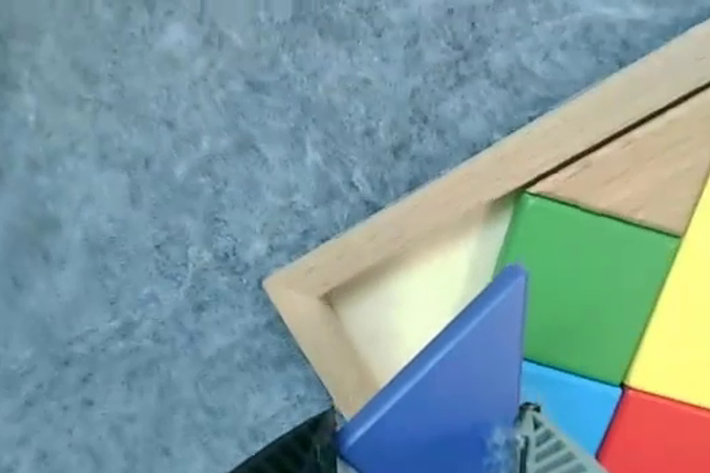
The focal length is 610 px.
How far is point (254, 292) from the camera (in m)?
0.151
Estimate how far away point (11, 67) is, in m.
0.140
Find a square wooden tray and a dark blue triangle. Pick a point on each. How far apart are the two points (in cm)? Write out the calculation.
Square wooden tray: pixel (493, 182), depth ≈ 13.1 cm
Dark blue triangle: pixel (449, 454), depth ≈ 12.4 cm
Difference across the image ≈ 5.8 cm
Depth difference = 13.1 − 12.4 = 0.7 cm
Straight-line distance = √(difference across the image² + depth difference²) = √(5.8² + 0.7²) = 5.8 cm
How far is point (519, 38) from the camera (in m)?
0.131
